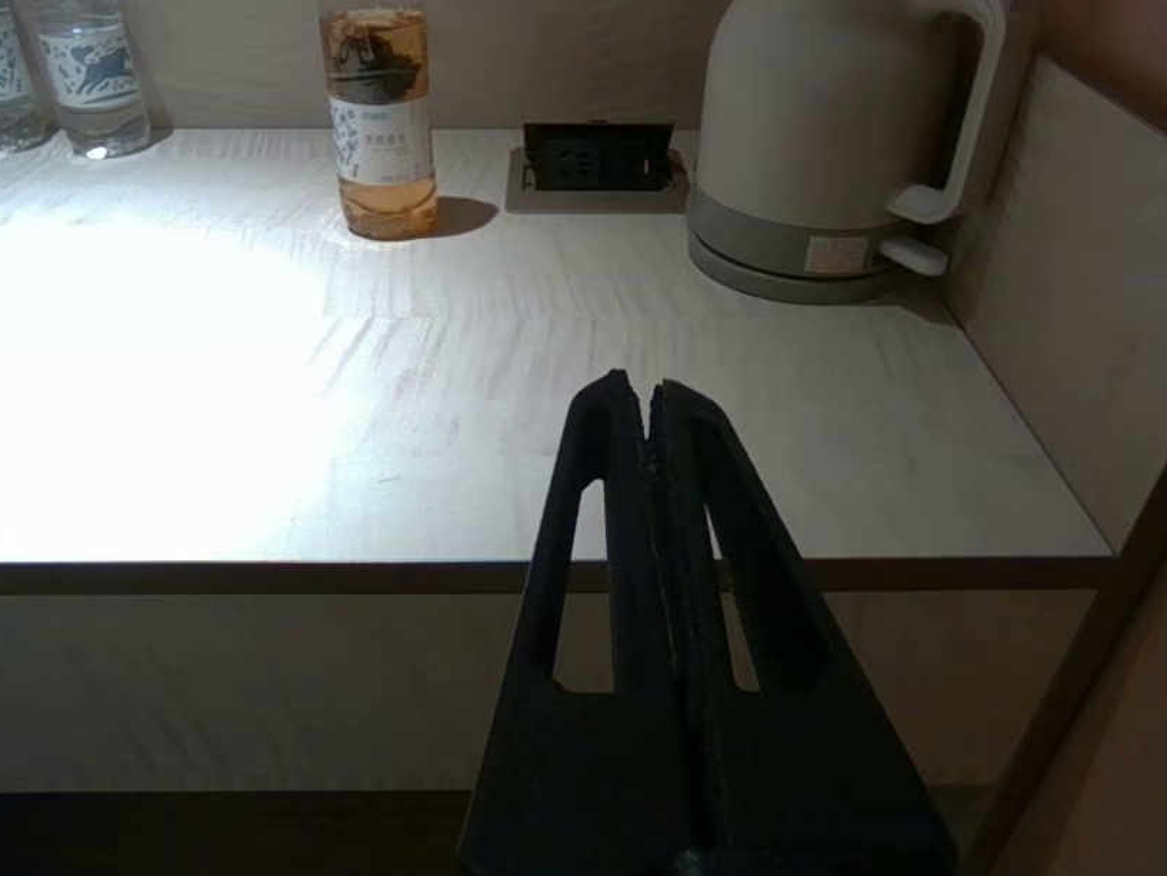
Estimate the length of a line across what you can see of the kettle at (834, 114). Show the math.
True span ≈ 16.7 cm
Endpoints: (706, 87), (1000, 150)
Apparent span = √((1000 - 706)² + (150 - 87)²) = 301 px
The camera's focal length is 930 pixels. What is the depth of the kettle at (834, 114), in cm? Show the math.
Distance = focal length × true span / apparent span = 930 × 16.7 / 301 = 51.6 cm
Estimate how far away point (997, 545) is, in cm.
40.2
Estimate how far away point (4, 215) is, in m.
0.648
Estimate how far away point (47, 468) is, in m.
0.423
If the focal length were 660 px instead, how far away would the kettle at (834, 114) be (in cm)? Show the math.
Distance = focal length × true span / apparent span = 660 × 16.7 / 301 = 36.6 cm
